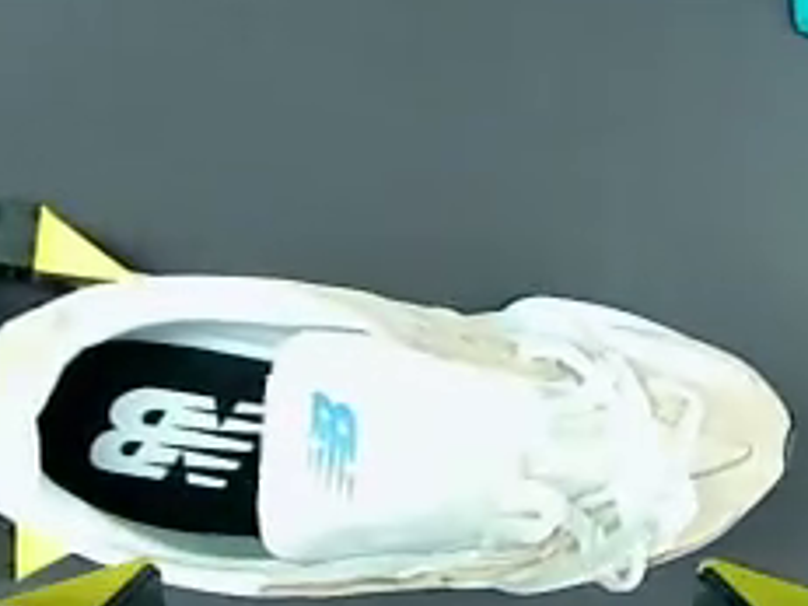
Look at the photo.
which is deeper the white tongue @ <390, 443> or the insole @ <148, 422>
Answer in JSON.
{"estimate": "insole"}

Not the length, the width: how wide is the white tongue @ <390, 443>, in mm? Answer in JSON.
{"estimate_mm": 69}

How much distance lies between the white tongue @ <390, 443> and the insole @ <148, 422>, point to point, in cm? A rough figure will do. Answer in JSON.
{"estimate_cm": 8}

